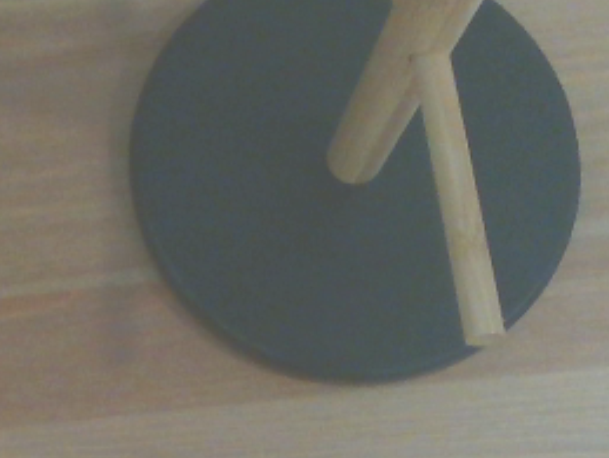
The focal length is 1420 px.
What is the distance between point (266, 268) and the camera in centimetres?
49.0

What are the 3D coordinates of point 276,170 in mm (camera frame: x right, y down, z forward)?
(-10, -21, 498)

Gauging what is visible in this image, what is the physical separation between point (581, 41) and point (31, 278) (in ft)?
0.715

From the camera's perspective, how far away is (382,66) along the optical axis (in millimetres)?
401

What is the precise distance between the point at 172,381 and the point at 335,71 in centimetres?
12.4

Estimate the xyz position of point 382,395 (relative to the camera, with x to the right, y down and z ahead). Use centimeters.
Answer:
(2.7, 5.8, 49.7)

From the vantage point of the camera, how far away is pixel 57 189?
50.3 cm

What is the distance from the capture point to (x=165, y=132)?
49.8 cm

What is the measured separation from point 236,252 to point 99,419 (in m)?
0.075

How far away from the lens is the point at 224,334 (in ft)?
1.597

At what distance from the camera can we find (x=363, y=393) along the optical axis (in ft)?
1.629

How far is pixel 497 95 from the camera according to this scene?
0.511 meters

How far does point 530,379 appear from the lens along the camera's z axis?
0.504 metres

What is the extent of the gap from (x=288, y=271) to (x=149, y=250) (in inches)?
1.99

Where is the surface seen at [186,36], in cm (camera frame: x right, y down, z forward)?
(-4.2, -6.9, 50.7)

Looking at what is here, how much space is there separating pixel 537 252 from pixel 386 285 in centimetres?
5.2

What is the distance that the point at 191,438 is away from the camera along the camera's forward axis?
48.7 cm

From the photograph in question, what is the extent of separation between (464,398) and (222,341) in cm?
8.5
